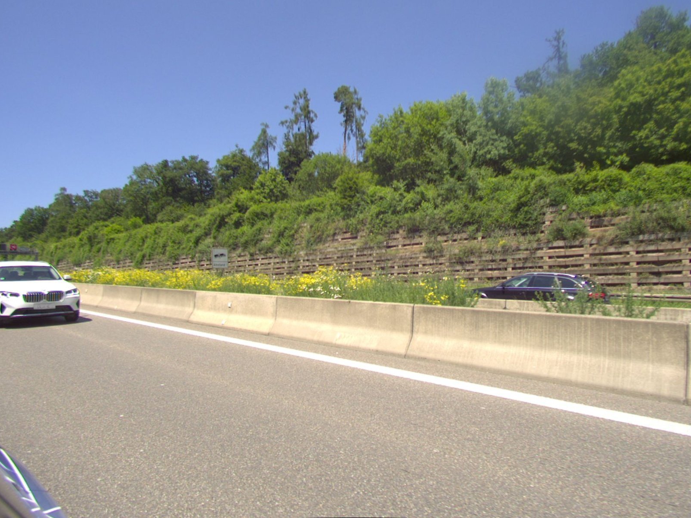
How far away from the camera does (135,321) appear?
39.4ft

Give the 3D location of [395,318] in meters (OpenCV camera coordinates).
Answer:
(0.82, 0.94, 6.99)

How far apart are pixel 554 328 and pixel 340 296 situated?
4.22m

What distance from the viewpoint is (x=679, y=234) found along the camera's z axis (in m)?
22.7

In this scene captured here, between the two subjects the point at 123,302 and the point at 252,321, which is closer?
the point at 252,321

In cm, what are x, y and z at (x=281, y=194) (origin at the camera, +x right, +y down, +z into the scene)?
(-915, -909, 6219)

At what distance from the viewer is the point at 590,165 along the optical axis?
105 feet

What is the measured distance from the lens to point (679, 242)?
2267cm

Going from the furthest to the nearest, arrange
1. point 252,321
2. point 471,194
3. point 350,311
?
point 471,194 → point 252,321 → point 350,311

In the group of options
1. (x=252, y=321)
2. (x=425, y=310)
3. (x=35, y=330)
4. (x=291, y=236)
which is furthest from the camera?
(x=291, y=236)

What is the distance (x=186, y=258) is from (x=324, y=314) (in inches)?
2242

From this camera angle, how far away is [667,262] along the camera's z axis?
23186mm

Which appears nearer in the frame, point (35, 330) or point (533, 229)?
point (35, 330)

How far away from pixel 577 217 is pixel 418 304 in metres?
23.1

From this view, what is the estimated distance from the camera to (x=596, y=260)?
25.3 meters

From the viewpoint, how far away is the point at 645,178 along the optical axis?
25.1 m

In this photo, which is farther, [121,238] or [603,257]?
[121,238]

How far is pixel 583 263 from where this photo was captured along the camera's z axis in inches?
1018

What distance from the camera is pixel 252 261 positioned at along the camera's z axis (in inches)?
1968

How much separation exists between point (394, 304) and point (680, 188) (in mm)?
24608

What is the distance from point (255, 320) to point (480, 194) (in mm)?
25834

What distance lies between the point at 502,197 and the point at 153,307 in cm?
2519

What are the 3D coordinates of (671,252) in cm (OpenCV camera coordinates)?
(1768, -33, 2280)
